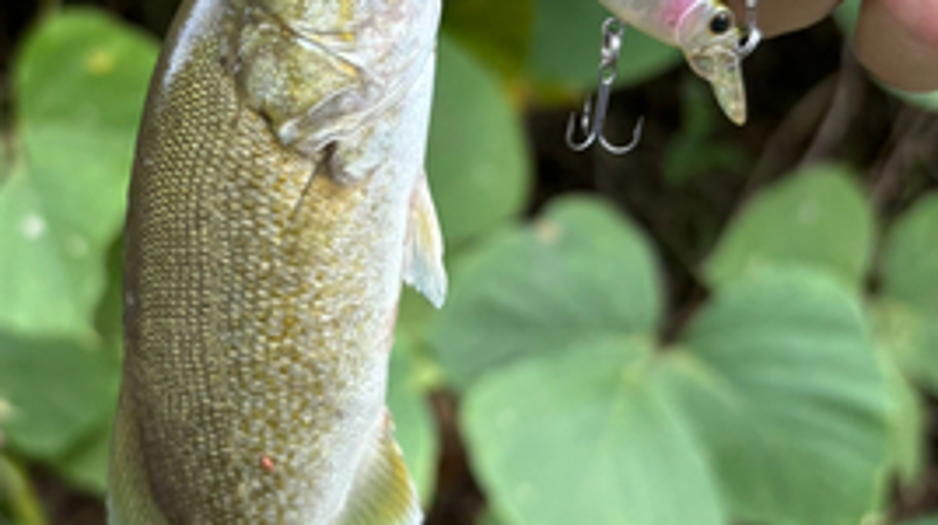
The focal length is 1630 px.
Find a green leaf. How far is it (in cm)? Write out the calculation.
Pixel: (61, 180)
Edge pixels: (19, 330), (103, 19)
Span in the image = √((103 - 19)² + (330 - 19)²) = 322 px
Real span ≈ 5.9 cm
Depth = focal length × real span / span in the image = 1630 × 5.9 / 322 = 29.9 cm
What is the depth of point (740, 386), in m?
0.315
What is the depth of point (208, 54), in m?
0.184
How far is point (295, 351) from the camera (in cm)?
18.4
